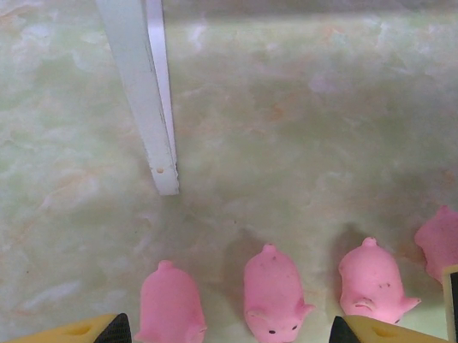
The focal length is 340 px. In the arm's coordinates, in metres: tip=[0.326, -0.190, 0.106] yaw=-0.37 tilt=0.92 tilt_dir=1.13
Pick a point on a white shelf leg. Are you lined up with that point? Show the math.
White shelf leg: at (135, 38)
Going straight down, the gripper lands at: (216, 327)
Gap right in the picture: about -0.030 m
Gap up in the picture: about 0.073 m
Picture right, in the arm's axes = (cos(yaw), sin(yaw)) = (cos(-0.37), sin(-0.37)) = (0.932, -0.362)
Picture up, in the arm's axes = (-sin(yaw), cos(yaw)) = (0.362, 0.932)
Move = gap right * picture right + gap up * picture up = -0.030 * (0.932, -0.362) + 0.073 * (0.362, 0.932) = (-0.002, 0.079) m
Target = tip + move = (0.326, -0.190) + (-0.002, 0.079) = (0.324, -0.111) m
Distance to move = sqrt((-0.002)^2 + 0.079^2) = 0.079 m
Lined up (within 0.02 m)? 0.079 >= 0.02, so no
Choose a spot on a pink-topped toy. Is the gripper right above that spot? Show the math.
Pink-topped toy: at (173, 327)
Going straight down, the gripper lands at: (216, 327)
Gap right in the picture: about -0.021 m
Gap up in the picture: about -0.002 m
Picture right, in the arm's axes = (cos(yaw), sin(yaw)) = (cos(-0.37), sin(-0.37)) = (0.932, -0.362)
Picture up, in the arm's axes = (-sin(yaw), cos(yaw)) = (0.362, 0.932)
Move = gap right * picture right + gap up * picture up = -0.021 * (0.932, -0.362) + (-0.002) * (0.362, 0.932) = (-0.020, 0.006) m
Target = tip + move = (0.326, -0.190) + (-0.020, 0.006) = (0.306, -0.184) m
Distance to move = sqrt((-0.020)^2 + 0.006^2) = 0.021 m
Lined up (within 0.02 m)? 0.021 >= 0.02, so no
